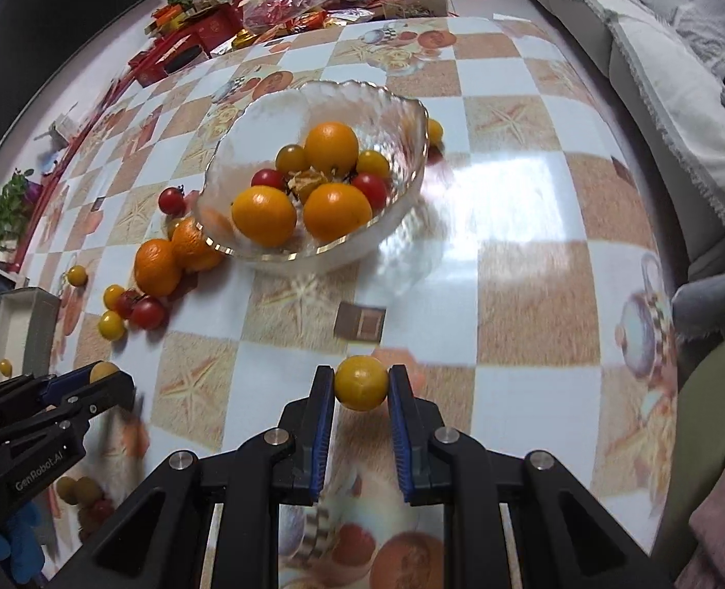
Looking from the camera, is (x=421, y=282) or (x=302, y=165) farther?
(x=302, y=165)

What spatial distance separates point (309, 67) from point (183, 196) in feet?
0.592

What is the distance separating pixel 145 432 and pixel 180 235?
132 mm

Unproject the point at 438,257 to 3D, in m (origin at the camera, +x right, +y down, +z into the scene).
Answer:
(0.040, -0.020, 0.163)

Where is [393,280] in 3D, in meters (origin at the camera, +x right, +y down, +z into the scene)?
(0.016, -0.007, 0.164)

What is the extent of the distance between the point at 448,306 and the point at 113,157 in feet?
1.457

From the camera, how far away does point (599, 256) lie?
0.136 m

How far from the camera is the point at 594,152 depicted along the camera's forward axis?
0.510 ft

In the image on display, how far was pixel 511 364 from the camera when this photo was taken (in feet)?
0.441

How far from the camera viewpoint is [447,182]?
0.579 ft

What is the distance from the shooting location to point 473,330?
0.145 m

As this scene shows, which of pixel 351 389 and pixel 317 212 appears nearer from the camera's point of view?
pixel 351 389

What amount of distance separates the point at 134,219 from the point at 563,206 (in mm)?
334

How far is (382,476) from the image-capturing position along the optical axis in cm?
13.0

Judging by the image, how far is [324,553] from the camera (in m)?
0.119

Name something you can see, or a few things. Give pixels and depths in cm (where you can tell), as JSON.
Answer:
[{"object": "glass bowl", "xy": [243, 150]}, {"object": "yellow cherry tomato", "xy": [361, 383], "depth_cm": 10.8}]

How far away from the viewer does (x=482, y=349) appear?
14.1cm

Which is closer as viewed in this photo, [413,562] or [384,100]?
[413,562]
